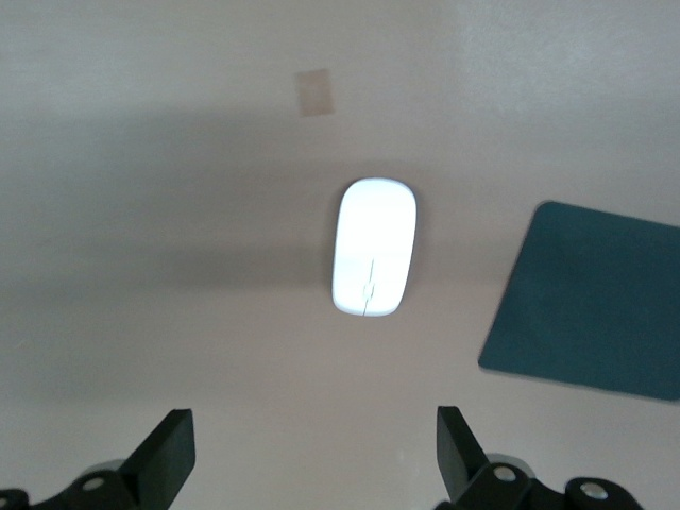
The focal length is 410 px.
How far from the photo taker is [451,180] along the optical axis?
12.34 inches

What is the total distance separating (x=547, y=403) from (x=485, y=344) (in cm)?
9.5

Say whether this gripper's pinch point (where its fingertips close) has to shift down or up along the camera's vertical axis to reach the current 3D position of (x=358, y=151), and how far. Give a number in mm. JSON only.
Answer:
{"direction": "up", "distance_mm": 143}

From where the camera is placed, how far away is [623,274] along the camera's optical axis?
33.8 cm

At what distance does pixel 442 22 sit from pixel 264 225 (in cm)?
19.3

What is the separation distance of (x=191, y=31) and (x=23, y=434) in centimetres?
42.4

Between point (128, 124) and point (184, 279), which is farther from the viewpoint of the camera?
point (184, 279)

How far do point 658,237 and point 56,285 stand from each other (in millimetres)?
500

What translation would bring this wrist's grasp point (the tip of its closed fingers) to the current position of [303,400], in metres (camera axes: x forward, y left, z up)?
(0.230, 0.028, -0.072)

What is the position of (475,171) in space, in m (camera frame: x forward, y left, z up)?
(0.310, -0.100, 0.067)

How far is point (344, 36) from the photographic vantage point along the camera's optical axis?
0.277 meters

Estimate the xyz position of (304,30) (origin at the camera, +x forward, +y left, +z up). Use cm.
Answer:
(27.6, 2.6, 15.5)

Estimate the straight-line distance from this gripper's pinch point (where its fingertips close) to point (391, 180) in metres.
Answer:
0.199

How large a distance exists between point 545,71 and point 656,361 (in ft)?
0.915

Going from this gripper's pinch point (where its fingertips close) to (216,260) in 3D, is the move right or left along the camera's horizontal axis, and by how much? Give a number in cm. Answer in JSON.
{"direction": "left", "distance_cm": 9.5}

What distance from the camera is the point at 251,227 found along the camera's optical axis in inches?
12.98

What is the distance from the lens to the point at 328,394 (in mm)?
392

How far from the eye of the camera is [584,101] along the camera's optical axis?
11.41 inches

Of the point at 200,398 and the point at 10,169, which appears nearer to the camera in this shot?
the point at 10,169

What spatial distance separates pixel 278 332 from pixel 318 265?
74mm

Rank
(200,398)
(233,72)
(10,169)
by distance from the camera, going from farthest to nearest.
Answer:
(200,398) → (10,169) → (233,72)

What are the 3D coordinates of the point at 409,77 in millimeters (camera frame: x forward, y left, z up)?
(286, -46, 127)

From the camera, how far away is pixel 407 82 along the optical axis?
0.287m

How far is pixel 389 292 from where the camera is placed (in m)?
0.329

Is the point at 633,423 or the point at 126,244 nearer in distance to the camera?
the point at 126,244

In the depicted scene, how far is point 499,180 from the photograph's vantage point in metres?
0.312

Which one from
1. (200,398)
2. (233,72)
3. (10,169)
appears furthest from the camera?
(200,398)
